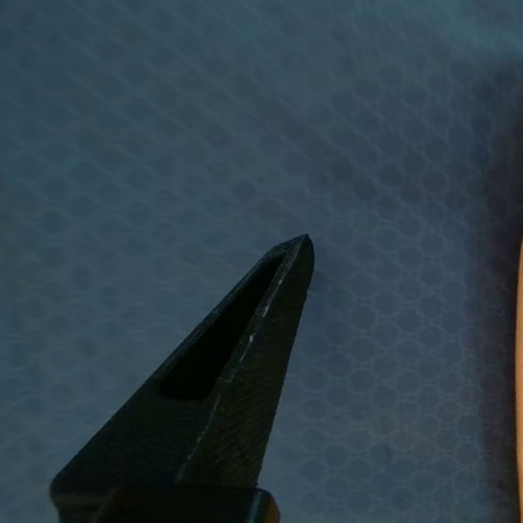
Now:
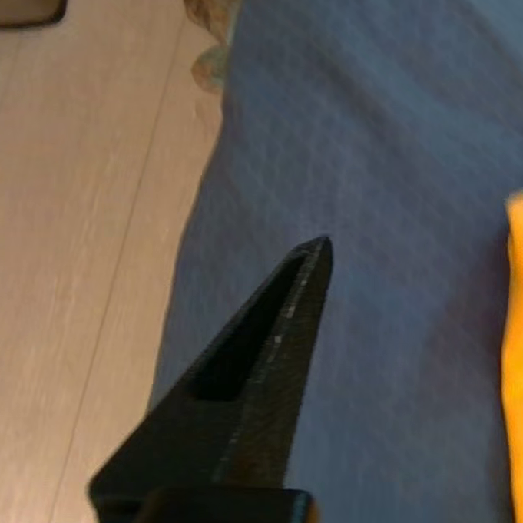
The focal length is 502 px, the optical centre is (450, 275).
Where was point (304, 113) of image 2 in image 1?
out of view
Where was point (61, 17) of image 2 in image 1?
out of view
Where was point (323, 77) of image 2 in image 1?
out of view
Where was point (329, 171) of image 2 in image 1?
out of view
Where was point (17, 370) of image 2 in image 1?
out of view
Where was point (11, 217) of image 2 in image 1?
out of view
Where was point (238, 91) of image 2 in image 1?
out of view
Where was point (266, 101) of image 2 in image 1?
out of view
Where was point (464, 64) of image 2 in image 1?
out of view
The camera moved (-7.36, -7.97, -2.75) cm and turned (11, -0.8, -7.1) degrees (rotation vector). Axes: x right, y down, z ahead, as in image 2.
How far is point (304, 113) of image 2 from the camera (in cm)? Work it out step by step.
Same point in image 1: out of view, so can't triangulate
Depth by eye ≈ 18.4 cm
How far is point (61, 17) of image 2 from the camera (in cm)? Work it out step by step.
Same point in image 1: out of view, so can't triangulate
Depth by eye ≈ 73.9 cm
